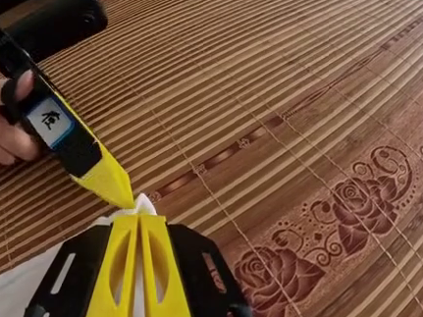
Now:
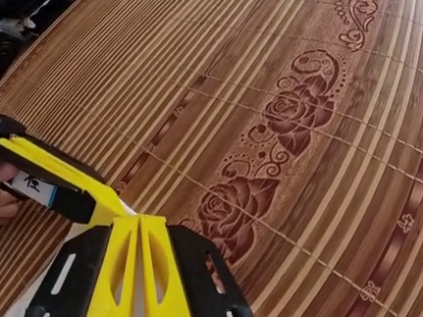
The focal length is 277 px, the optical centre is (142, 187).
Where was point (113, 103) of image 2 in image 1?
[172, 101]
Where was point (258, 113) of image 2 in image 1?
[327, 188]
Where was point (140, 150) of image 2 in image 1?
[188, 167]
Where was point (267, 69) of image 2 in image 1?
[347, 145]
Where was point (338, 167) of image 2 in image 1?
[378, 281]
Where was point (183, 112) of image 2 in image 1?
[247, 146]
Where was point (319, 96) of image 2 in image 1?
[386, 202]
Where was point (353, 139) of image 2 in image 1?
[399, 262]
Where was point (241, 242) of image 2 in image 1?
out of view
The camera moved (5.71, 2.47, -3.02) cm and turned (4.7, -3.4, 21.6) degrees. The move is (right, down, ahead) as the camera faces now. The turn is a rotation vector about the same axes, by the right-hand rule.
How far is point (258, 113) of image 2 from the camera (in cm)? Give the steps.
In image 1: (327, 188)
Lens distortion: too large to triangulate
Depth by eye ≈ 22.3 cm
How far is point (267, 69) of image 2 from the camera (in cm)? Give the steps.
In image 1: (347, 145)
Lens distortion: too large to triangulate
Depth by eye ≈ 23.8 cm
